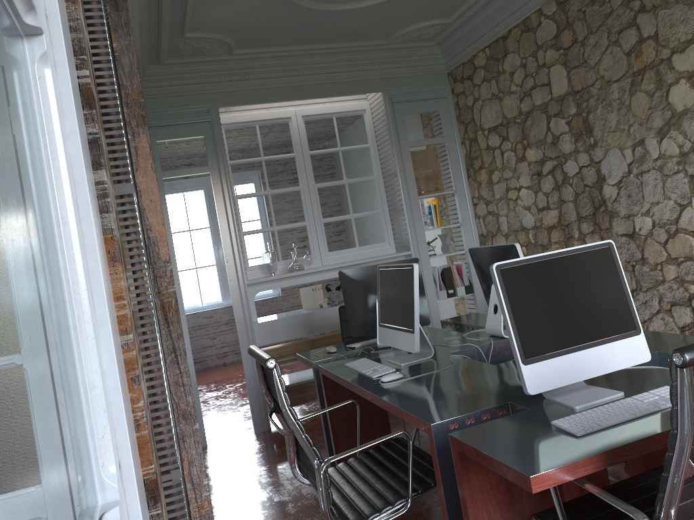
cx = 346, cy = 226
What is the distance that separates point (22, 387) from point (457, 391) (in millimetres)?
2141

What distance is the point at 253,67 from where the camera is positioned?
16.3 feet

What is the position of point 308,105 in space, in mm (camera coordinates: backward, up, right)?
(-5565, 1119, -361)

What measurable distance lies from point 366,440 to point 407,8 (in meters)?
3.03

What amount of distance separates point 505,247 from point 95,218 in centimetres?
272

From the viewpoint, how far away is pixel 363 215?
561 centimetres

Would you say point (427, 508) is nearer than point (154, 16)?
Yes

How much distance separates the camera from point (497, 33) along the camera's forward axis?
474cm

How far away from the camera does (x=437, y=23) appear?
4.79 metres

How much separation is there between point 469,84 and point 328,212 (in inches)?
66.9

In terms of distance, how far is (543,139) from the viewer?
446cm

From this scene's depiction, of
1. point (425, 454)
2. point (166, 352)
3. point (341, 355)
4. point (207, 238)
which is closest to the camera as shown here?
point (166, 352)

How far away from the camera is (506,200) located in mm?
5043

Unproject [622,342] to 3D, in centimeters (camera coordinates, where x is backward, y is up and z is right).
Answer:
(-196, -38, 90)

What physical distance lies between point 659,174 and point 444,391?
2104mm

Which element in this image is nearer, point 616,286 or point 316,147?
point 616,286

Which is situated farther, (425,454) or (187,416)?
(425,454)

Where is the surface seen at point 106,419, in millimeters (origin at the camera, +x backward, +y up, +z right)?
(-513, -165, -205)

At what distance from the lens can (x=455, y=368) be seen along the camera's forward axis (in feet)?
8.71

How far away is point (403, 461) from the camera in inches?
93.6

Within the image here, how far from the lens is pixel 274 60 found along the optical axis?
4.98 metres

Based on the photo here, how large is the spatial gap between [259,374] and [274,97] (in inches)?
125

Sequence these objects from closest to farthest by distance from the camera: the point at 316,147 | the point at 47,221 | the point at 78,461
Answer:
1. the point at 78,461
2. the point at 47,221
3. the point at 316,147
